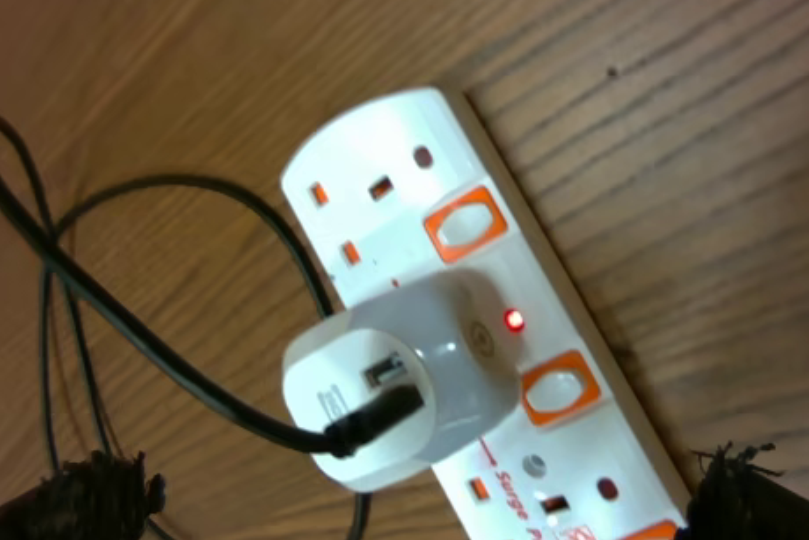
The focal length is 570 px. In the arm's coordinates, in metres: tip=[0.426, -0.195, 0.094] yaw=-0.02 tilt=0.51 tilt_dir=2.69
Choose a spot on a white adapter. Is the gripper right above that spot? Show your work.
White adapter: pixel (415, 338)
Going straight down, the gripper lands at: (551, 346)
Offset right in the picture ≈ -0.025 m
Offset up in the picture ≈ 0.009 m
Picture right, in the arm's axes = (cos(yaw), sin(yaw)) = (cos(-0.02), sin(-0.02)) = (1.000, -0.020)
Picture up, in the arm's axes = (-sin(yaw), cos(yaw)) = (0.020, 1.000)
Move = offset right × picture right + offset up × picture up = -0.025 × (1.000, -0.020) + 0.009 × (0.020, 1.000) = (-0.025, 0.009) m
New position = tip + move = (0.426, -0.195) + (-0.025, 0.009) = (0.401, -0.186) m
Distance to move = √((-0.025)² + 0.009²) = 0.027 m
Lined up (within 0.02 m)? 0.027 ≥ 0.02, so no
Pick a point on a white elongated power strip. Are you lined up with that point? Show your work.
White elongated power strip: pixel (563, 488)
Going straight down, the gripper lands at: (551, 346)
Offset right in the picture ≈ 0.007 m
Offset up in the picture ≈ -0.041 m
Picture right, in the arm's axes = (cos(yaw), sin(yaw)) = (cos(-0.02), sin(-0.02)) = (1.000, -0.020)
Picture up, in the arm's axes = (-sin(yaw), cos(yaw)) = (0.020, 1.000)
Move = offset right × picture right + offset up × picture up = 0.007 × (1.000, -0.020) + (-0.041) × (0.020, 1.000) = (0.006, -0.041) m
New position = tip + move = (0.426, -0.195) + (0.006, -0.041) = (0.432, -0.236) m
Distance to move = √(0.006² + (-0.041)²) = 0.041 m
Lined up (within 0.02 m)? 0.041 ≥ 0.02, so no
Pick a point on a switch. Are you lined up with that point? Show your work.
Switch: pixel (466, 226)
Going straight down, the gripper lands at: (551, 346)
Offset right in the picture ≈ -0.027 m
Offset up in the picture ≈ 0.033 m
Picture right, in the arm's axes = (cos(yaw), sin(yaw)) = (cos(-0.02), sin(-0.02)) = (1.000, -0.020)
Picture up, in the arm's axes = (-sin(yaw), cos(yaw)) = (0.020, 1.000)
Move = offset right × picture right + offset up × picture up = -0.027 × (1.000, -0.020) + 0.033 × (0.020, 1.000) = (-0.026, 0.034) m
New position = tip + move = (0.426, -0.195) + (-0.026, 0.034) = (0.400, -0.161) m
Distance to move = √((-0.026)² + 0.034²) = 0.043 m
Lined up (within 0.02 m)? 0.043 ≥ 0.02, so no
